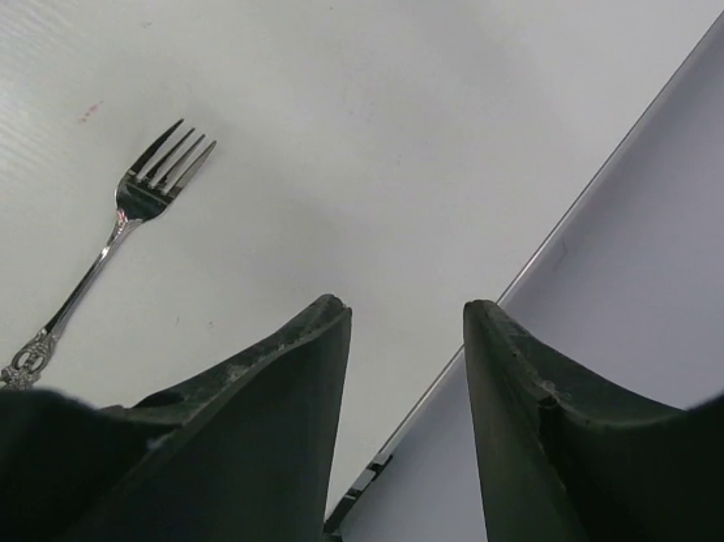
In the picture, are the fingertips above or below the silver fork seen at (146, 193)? below
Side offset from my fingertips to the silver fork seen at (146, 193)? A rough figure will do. left 14 cm
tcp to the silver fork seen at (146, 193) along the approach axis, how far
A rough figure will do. 11 cm
